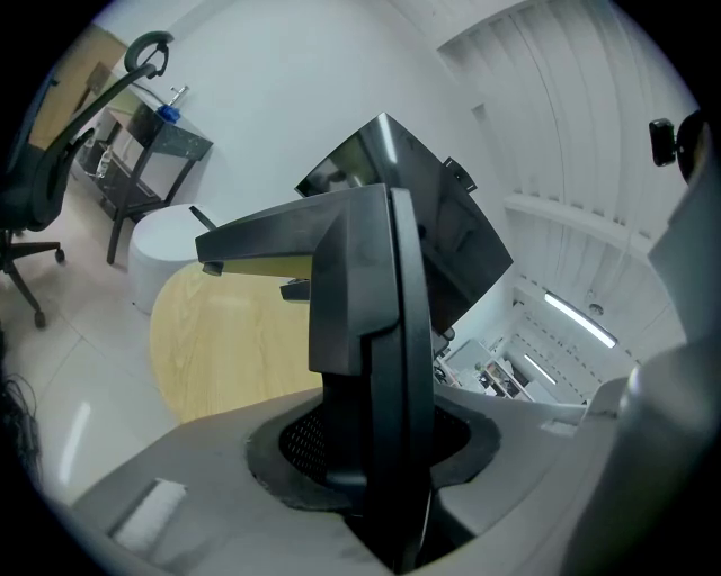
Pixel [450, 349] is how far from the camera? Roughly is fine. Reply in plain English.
The range from the camera to pixel [450, 349] is 8 ft.
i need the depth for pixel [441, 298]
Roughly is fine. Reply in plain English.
Pixel [441, 298] is at a depth of 3 ft.
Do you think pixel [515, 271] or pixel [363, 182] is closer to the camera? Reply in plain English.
Between pixel [515, 271] and pixel [363, 182], the one more in the foreground is pixel [363, 182].
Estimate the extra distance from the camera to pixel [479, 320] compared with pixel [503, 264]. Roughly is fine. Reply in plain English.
Relative to pixel [503, 264], pixel [479, 320] is further back by 5 ft.
